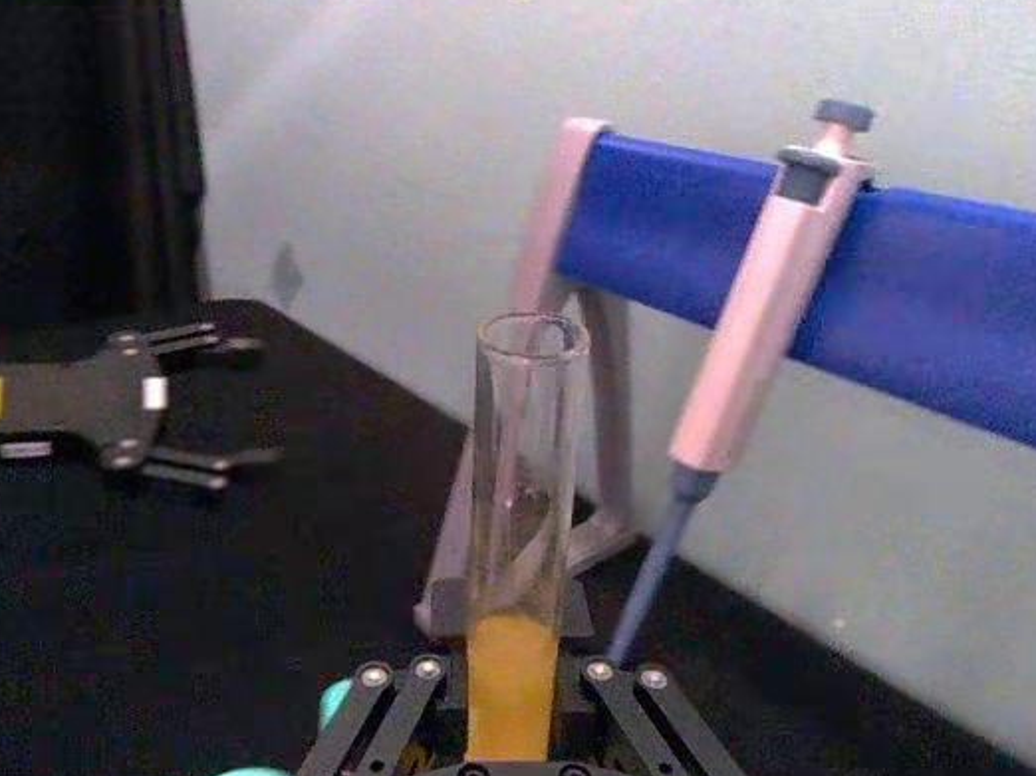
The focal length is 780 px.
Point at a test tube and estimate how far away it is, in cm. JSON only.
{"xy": [522, 663], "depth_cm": 13.1}
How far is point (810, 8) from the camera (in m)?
0.38
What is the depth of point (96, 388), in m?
0.37
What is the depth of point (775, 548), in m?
0.46
